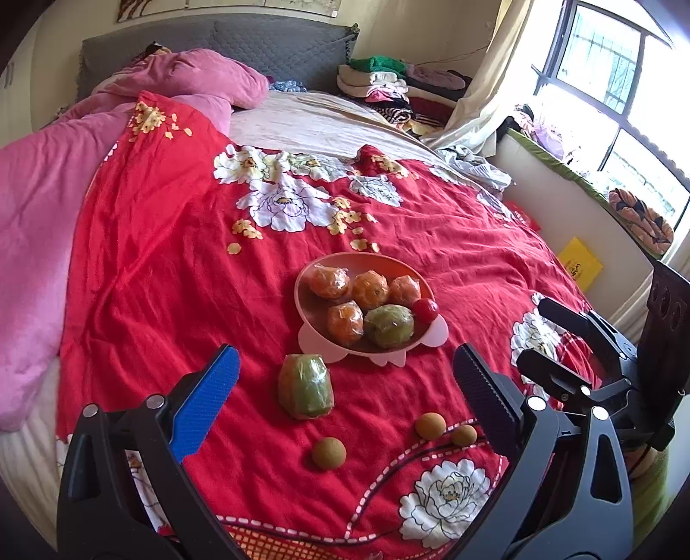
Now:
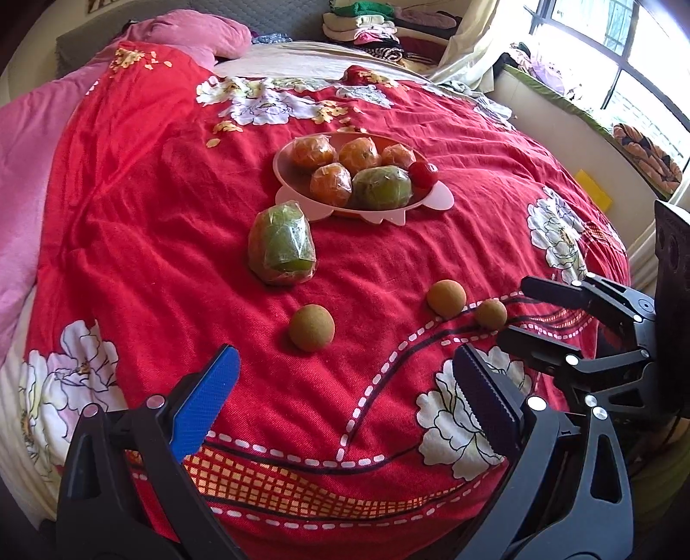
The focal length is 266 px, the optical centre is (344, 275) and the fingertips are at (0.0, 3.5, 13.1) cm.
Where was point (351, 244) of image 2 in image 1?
[359, 381]
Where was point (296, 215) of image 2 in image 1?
[321, 369]
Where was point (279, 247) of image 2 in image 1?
[308, 400]
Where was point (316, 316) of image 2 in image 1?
[334, 448]
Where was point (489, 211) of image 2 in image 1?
[477, 339]
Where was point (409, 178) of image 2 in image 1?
[413, 317]
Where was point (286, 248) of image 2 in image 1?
[313, 401]
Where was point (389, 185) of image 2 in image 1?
[395, 329]
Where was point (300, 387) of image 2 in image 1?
[320, 493]
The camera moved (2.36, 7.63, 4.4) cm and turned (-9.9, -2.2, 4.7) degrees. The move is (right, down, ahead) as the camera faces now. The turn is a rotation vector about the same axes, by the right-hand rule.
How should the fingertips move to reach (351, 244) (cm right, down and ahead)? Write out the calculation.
In image 1: (359, 381)
Lens distortion: too large to triangulate
Depth by eye: about 19.3 cm
Right of the camera = (x - centre x) * depth / focal length = (351 - 344) * 19.3 / 266 = 0.5 cm
Down from the camera = (y - centre y) * depth / focal length = (244 - 275) * 19.3 / 266 = -2.2 cm
Offset = (right, down, depth) - fingertips = (0.5, -2.2, 19.3) - (0.0, 3.5, 13.1) = (0.5, -5.7, 6.2) cm
Between the fingers? no
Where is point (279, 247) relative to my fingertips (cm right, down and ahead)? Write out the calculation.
In image 1: (308, 400)
Lens distortion: too large to triangulate
Depth by eye: about 14.7 cm
Right of the camera = (x - centre x) * depth / focal length = (279 - 344) * 14.7 / 266 = -3.6 cm
Down from the camera = (y - centre y) * depth / focal length = (247 - 275) * 14.7 / 266 = -1.5 cm
Offset = (right, down, depth) - fingertips = (-3.6, -1.5, 14.7) - (0.0, 3.5, 13.1) = (-3.6, -5.0, 1.6) cm
Between the fingers? no
